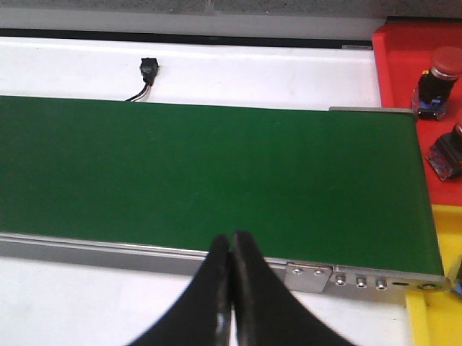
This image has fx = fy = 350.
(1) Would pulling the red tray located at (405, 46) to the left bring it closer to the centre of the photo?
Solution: Yes
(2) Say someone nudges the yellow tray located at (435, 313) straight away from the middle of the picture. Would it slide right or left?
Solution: Right
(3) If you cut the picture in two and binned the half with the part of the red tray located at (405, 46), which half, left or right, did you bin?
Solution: Right
